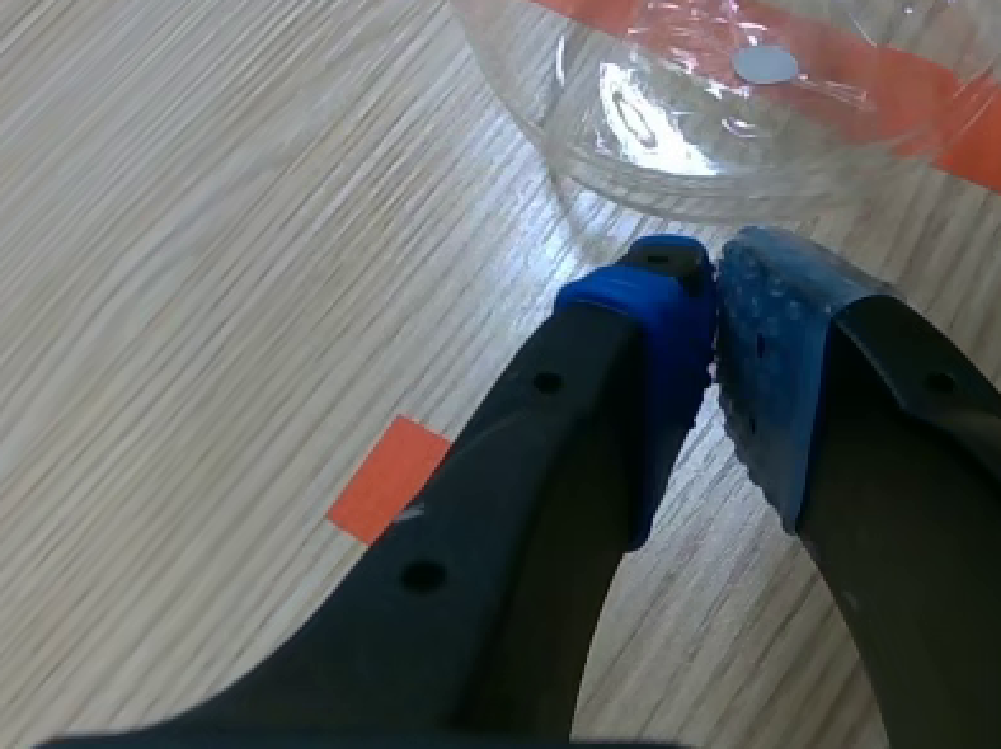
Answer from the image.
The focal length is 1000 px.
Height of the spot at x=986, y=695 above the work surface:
5.2cm
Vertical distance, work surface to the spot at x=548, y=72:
0.0cm
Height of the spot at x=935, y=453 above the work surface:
5.8cm
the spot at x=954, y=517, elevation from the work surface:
5.7cm
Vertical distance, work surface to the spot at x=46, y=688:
0.0cm
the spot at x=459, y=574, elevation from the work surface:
7.8cm
